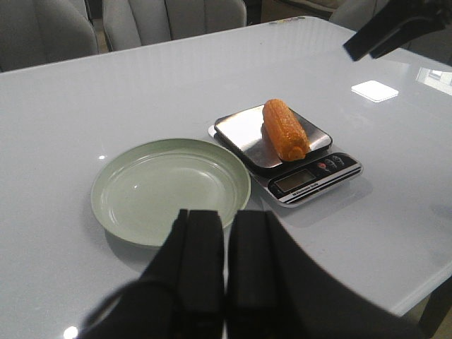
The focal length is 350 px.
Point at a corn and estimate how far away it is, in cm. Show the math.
Position in the image: (287, 135)
Edge pixels: (270, 137), (299, 123)
Apparent size = sqrt((299 - 270)^2 + (137 - 123)^2) = 32 px
Physical size ≈ 4.3 cm
Distance from the camera = focal length * physical size / apparent size = 350 * 4.3 / 32 = 47.0 cm
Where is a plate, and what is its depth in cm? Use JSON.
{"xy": [162, 176], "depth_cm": 47.7}
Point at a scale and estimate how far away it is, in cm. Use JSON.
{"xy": [292, 183], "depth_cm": 44.9}
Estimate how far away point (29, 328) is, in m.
0.322
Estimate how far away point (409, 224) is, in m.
0.427
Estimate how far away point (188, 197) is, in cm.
44.7
